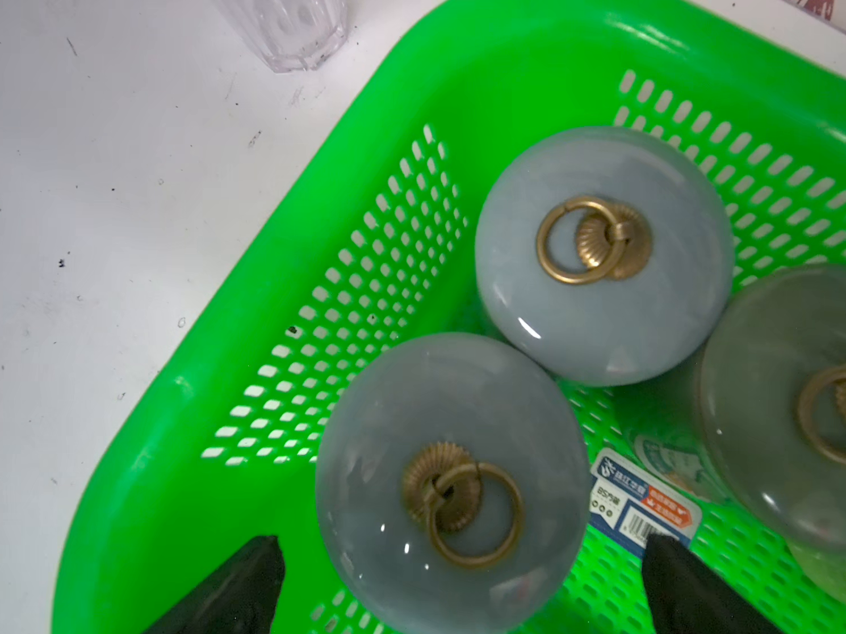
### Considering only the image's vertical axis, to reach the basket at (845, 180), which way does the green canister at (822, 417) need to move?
up

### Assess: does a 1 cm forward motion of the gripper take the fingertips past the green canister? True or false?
False

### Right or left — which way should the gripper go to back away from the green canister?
left

